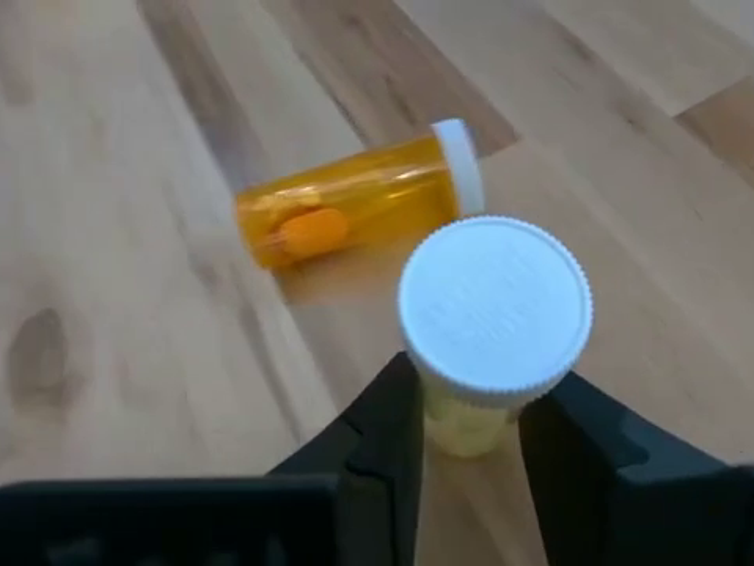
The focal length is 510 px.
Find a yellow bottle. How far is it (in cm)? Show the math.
Pixel: (390, 194)
Endpoints: (245, 243), (475, 163)
Apparent size = √((475 - 245)² + (243 - 163)²) = 244 px
Physical size ≈ 6.4 cm
Distance = focal length × physical size / apparent size = 510 × 6.4 / 244 = 13.4 cm
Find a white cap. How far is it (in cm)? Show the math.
Pixel: (495, 291)
Endpoints: (405, 266), (579, 353)
Apparent size = √((579 - 405)² + (353 - 266)²) = 195 px
Physical size ≈ 2.6 cm
Distance = focal length × physical size / apparent size = 510 × 2.6 / 195 = 6.8 cm
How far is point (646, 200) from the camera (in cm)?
14.8
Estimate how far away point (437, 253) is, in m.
0.07
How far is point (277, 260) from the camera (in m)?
0.14
